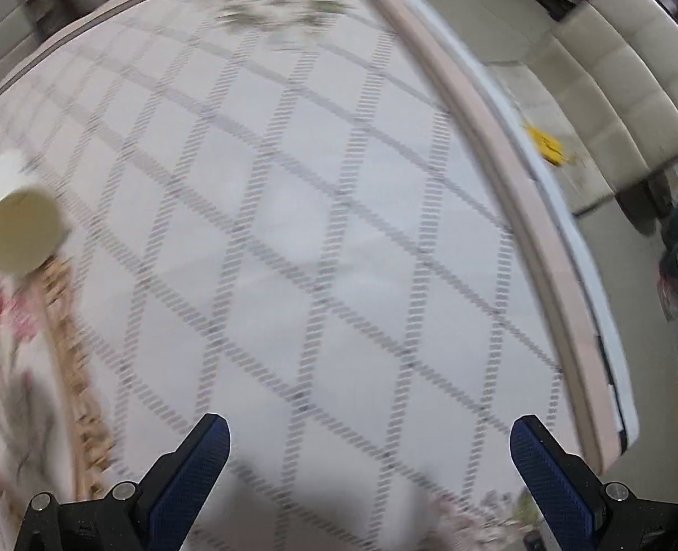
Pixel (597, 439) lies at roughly 18.7 cm from the camera.
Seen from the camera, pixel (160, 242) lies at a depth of 20.1 cm.
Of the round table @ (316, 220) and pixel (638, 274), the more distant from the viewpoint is pixel (638, 274).
